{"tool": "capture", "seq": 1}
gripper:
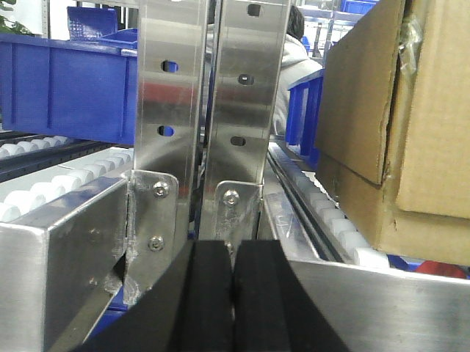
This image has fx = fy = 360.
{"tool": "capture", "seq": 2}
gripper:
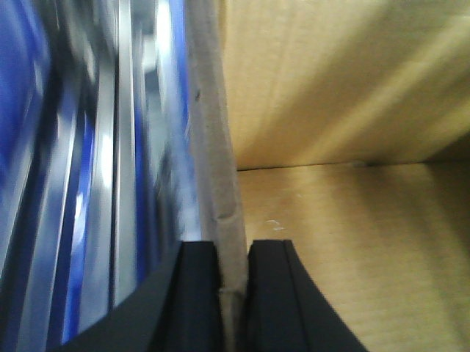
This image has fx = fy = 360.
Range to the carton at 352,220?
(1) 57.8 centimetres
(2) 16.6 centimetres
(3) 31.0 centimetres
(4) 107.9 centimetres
3
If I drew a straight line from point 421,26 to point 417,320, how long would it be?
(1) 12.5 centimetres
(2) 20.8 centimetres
2
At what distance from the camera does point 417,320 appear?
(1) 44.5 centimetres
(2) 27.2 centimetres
2
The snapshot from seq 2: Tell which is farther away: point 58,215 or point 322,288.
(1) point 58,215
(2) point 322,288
1
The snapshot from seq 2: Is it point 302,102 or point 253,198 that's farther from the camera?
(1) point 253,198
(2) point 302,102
1
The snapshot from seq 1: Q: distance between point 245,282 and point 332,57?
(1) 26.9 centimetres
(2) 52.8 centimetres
2
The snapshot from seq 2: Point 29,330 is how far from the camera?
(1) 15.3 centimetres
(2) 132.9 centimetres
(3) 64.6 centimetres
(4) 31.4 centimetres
4
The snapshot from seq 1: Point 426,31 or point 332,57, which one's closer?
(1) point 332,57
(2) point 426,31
2
